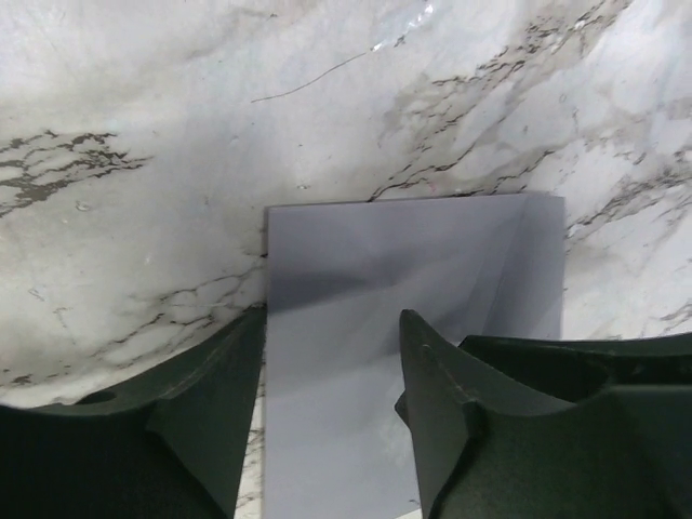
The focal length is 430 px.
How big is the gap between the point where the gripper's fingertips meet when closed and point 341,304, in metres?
0.018

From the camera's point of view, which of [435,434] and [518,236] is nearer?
[435,434]

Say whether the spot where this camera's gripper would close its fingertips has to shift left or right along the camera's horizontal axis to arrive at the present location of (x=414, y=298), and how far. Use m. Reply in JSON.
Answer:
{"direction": "right", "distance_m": 0.035}

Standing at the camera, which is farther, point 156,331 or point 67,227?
point 156,331

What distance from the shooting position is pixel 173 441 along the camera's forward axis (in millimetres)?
74

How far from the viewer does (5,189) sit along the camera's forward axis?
102mm

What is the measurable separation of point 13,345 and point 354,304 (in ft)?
0.362

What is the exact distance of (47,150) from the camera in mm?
102

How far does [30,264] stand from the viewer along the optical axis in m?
0.113

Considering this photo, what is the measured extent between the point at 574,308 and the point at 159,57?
0.782 feet

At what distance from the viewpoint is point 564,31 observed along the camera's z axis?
0.480ft

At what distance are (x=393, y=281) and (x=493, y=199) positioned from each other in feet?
0.173

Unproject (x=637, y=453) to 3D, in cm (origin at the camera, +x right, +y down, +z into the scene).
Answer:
(2.3, 1.5, 3.3)

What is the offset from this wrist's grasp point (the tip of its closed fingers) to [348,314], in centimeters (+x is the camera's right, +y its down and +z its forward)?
(0.6, 0.1, 2.1)

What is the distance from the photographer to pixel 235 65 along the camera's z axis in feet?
0.359

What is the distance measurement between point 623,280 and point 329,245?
7.81 inches

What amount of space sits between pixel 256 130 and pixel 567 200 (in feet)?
0.475

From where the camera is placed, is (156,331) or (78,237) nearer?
(78,237)

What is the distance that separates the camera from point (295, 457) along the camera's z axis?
0.667 ft

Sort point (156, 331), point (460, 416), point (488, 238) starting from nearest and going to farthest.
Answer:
1. point (460, 416)
2. point (156, 331)
3. point (488, 238)

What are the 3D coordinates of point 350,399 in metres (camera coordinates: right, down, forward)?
(0.001, 0.063, 0.198)

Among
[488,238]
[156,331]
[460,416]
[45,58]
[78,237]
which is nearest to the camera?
[460,416]

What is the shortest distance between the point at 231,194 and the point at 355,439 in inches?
5.79

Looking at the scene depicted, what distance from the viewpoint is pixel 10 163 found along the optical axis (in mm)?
100

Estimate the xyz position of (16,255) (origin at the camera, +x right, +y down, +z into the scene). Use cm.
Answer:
(-8.8, -0.2, 11.0)

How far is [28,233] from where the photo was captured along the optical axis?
10.9 cm

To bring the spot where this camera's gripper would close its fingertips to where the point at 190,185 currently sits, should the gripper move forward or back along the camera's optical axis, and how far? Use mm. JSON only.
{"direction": "back", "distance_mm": 29}
